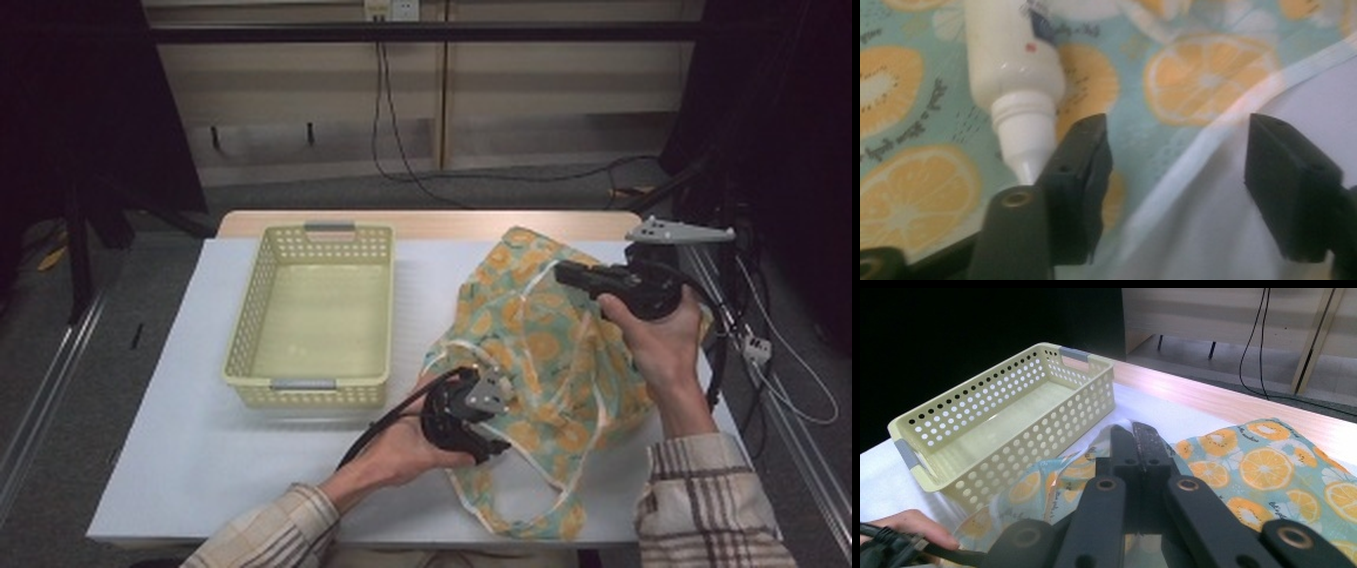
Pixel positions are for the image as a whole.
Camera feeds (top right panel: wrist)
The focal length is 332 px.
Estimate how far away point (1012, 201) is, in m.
0.06
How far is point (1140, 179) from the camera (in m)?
0.10
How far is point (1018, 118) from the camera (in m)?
0.10
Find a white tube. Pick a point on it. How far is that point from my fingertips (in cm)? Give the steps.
Where the fingertips would meet: at (1176, 138), depth ≈ 11.2 cm
White tube: at (1009, 69), depth ≈ 10.6 cm
Ahead = object depth - fingertip depth = 10.6 - 11.2 = -0.6 cm
Right of the fingertips ≈ -5.4 cm
Down from the fingertips ≈ -2.2 cm
Distance = √(ahead² + right² + down²) = √((-0.6)² + (-5.4)² + (-2.2)²) = 5.9 cm
